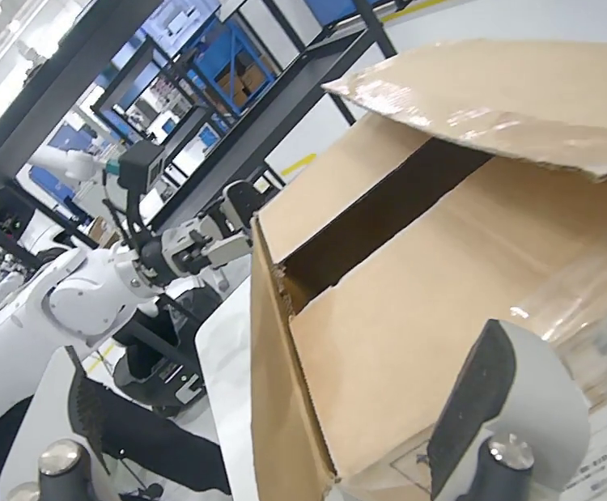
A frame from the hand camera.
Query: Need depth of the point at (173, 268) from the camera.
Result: Judging by eye, the point at (173, 268) is 17.0 inches from the camera.
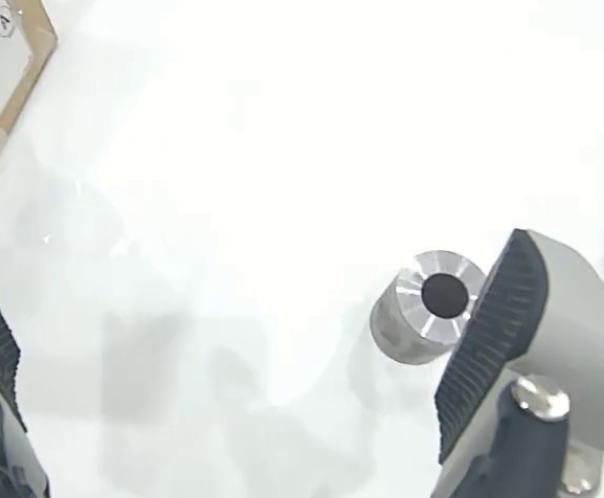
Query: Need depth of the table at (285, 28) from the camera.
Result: Judging by eye, the table at (285, 28) is 11.7 inches from the camera.
